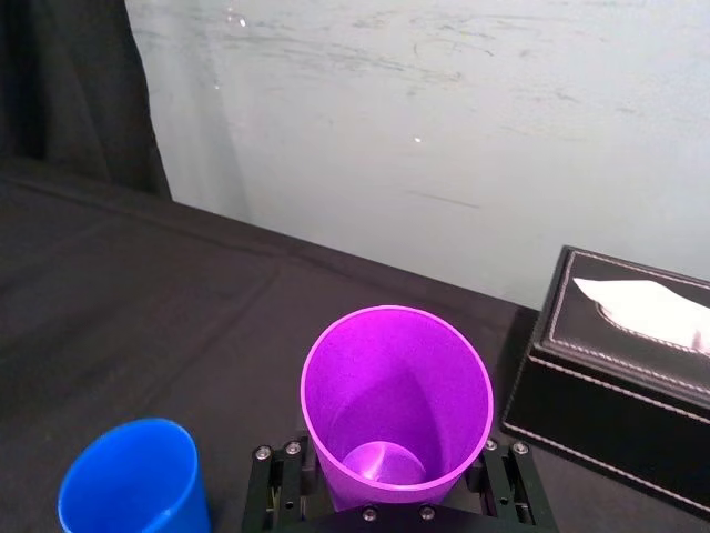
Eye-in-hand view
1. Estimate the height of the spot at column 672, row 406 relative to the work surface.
3.4 inches
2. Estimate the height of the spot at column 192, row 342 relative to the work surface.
0.0 inches
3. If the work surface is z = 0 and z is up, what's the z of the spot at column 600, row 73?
6.4 inches
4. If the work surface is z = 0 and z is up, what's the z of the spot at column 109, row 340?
0.0 inches
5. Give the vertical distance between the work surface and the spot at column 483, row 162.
1.0 inches
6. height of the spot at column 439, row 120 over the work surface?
2.9 inches
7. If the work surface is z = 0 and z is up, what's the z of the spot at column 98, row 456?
3.0 inches
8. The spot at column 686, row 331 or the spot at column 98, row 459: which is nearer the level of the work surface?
The spot at column 98, row 459
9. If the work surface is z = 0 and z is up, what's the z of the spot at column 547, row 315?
3.7 inches
